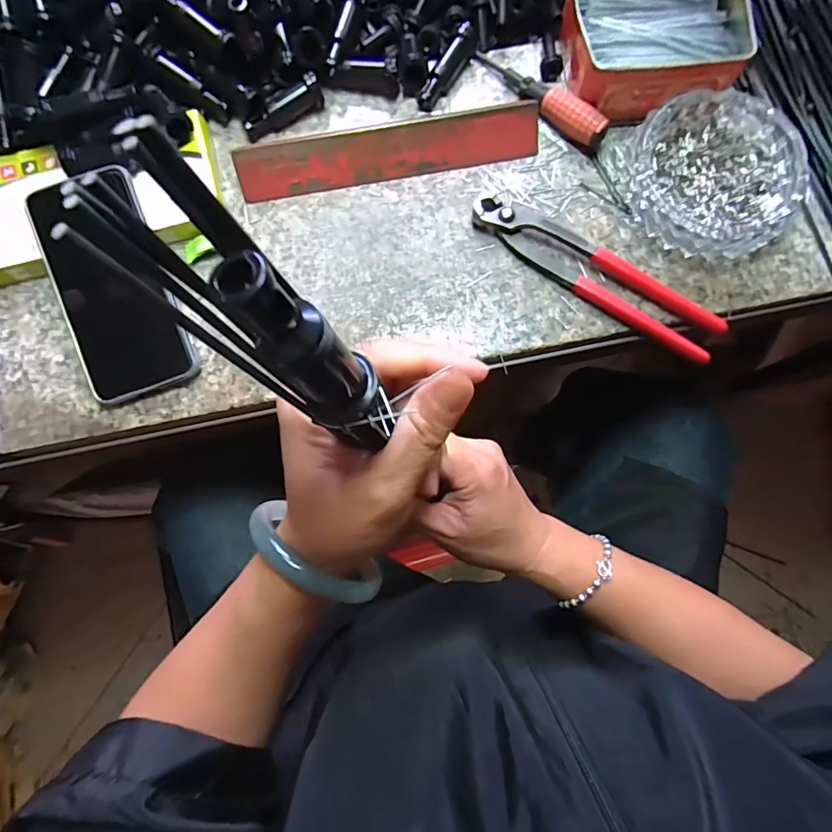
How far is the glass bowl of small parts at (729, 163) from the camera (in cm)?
34.7
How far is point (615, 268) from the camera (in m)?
0.342
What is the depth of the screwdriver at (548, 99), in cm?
37.5
